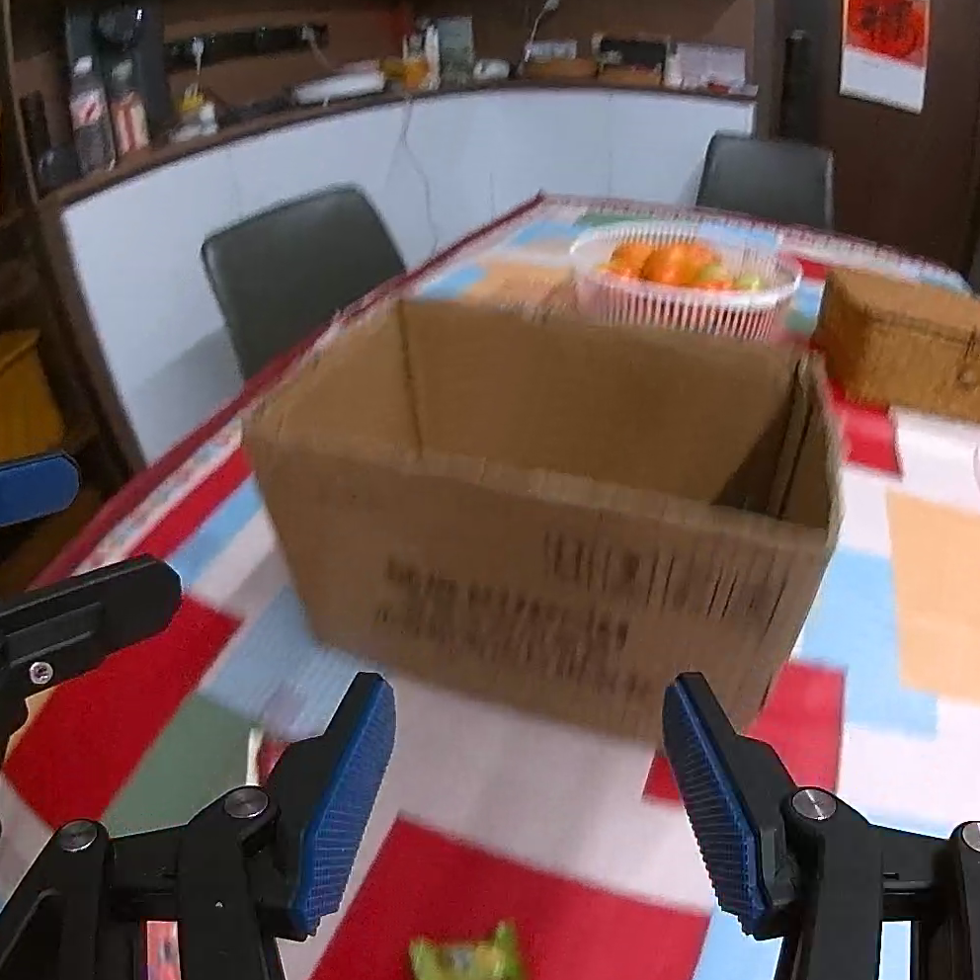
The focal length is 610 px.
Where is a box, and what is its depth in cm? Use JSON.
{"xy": [549, 516], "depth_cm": 19.5}
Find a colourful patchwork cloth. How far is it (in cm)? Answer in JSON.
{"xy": [977, 663], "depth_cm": 29.5}
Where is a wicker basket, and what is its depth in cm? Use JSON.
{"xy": [901, 342], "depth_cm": 46.4}
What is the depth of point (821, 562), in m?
0.17
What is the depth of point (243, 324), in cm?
80.1
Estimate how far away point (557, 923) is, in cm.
21.7
